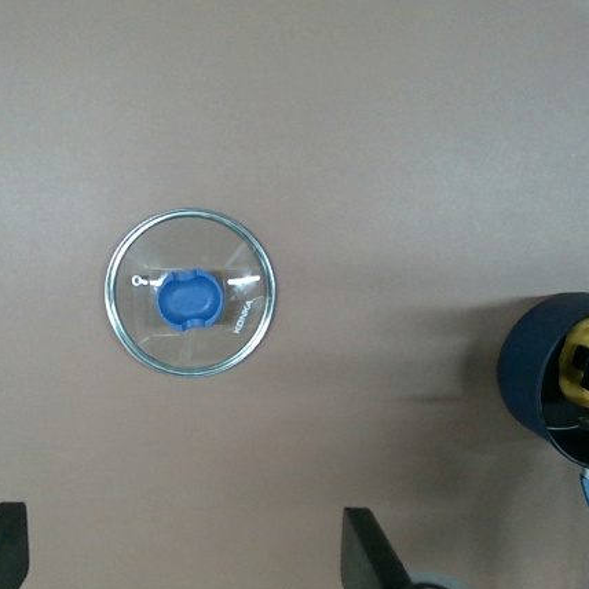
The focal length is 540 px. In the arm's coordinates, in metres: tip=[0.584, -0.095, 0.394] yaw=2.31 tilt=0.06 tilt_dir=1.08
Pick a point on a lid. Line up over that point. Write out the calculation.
Lid: at (191, 292)
Where the gripper would land: (202, 341)
Offset right in the image: about -0.006 m
Offset up in the image: about 0.056 m
Image right, in the arm's axes = (cos(yaw), sin(yaw)) = (cos(2.31), sin(2.31)) = (-0.674, 0.739)
Image up, in the arm's axes = (-sin(yaw), cos(yaw)) = (-0.739, -0.674)
Move = offset right * image right + offset up * image up = -0.006 * (-0.674, 0.739) + 0.056 * (-0.739, -0.674) = (-0.037, -0.042) m
Target = tip + move = (0.584, -0.095) + (-0.037, -0.042) = (0.547, -0.137) m
Length of the move = sqrt((-0.037)^2 + (-0.042)^2) = 0.056 m
Lined up to begin with (within 0.02 m)? 0.056 >= 0.02, so no
